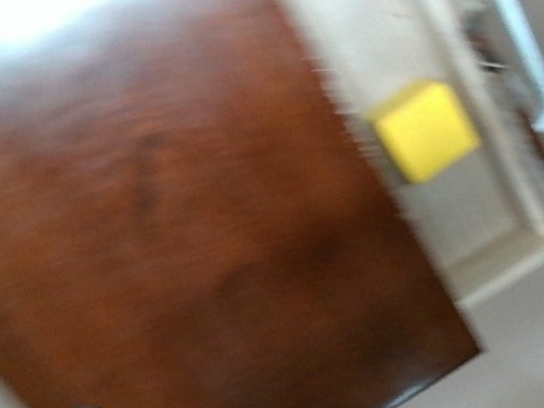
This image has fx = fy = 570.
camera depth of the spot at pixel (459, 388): 611 mm
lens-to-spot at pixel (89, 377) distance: 343 mm
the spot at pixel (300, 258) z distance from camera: 333 mm
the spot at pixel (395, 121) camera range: 355 mm
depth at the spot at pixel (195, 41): 297 mm
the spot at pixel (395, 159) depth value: 364 mm
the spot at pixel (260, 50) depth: 300 mm
